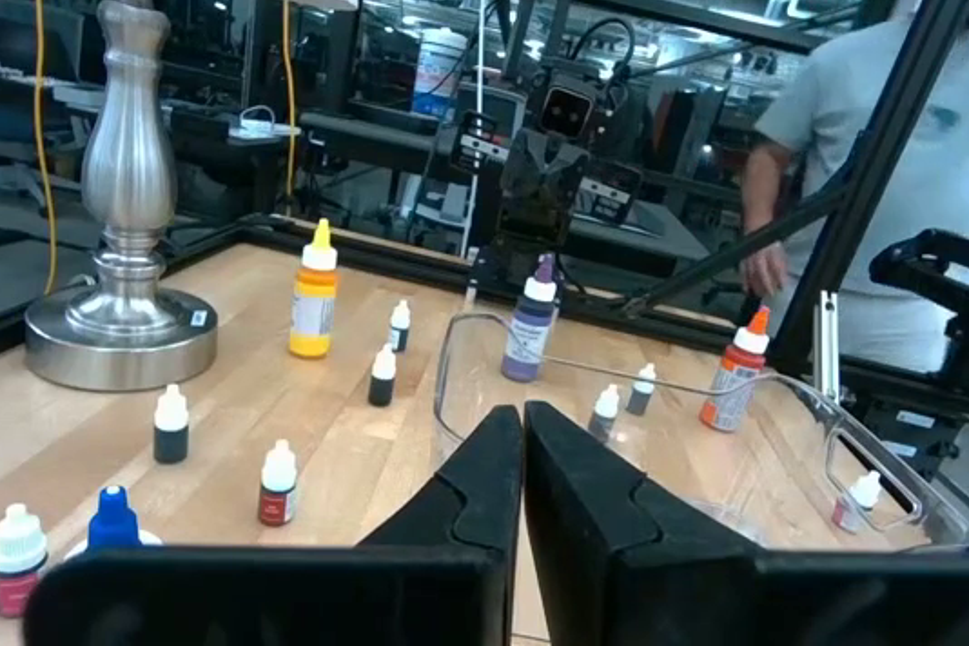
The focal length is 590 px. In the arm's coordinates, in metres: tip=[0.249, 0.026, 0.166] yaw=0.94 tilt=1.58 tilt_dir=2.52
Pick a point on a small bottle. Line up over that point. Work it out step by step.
Small bottle: pixel (19, 552)
Where the gripper would land: below the picture
Gap right in the picture ≈ -0.169 m
Gap up in the picture ≈ 0.099 m
Picture right, in the arm's axes = (cos(yaw), sin(yaw)) = (cos(0.94), sin(0.94)) = (0.590, 0.808)
Picture up, in the arm's axes = (-sin(yaw), cos(yaw)) = (-0.808, 0.590)
Move = gap right × picture right + gap up × picture up = -0.169 × (0.590, 0.808) + 0.099 × (-0.808, 0.590) = (-0.180, -0.078) m
Target = tip + move = (0.249, 0.026) + (-0.180, -0.078) = (0.069, -0.052) m
Length of the move = √((-0.180)² + (-0.078)²) = 0.196 m
Lined up already (within 0.02 m)? 0.196 ≥ 0.02, so no
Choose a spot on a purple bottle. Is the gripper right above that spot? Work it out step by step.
Purple bottle: pixel (534, 303)
Where the gripper would land: below the picture
Gap right in the picture ≈ 0.066 m
Gap up in the picture ≈ 0.416 m
Picture right, in the arm's axes = (cos(yaw), sin(yaw)) = (cos(0.94), sin(0.94)) = (0.590, 0.808)
Picture up, in the arm's axes = (-sin(yaw), cos(yaw)) = (-0.808, 0.590)
Move = gap right × picture right + gap up × picture up = 0.066 × (0.590, 0.808) + 0.416 × (-0.808, 0.590) = (-0.297, 0.299) m
Target = tip + move = (0.249, 0.026) + (-0.297, 0.299) = (-0.048, 0.325) m
Length of the move = √((-0.297)² + 0.299²) = 0.421 m
Lined up (within 0.02 m)? 0.421 ≥ 0.02, so no
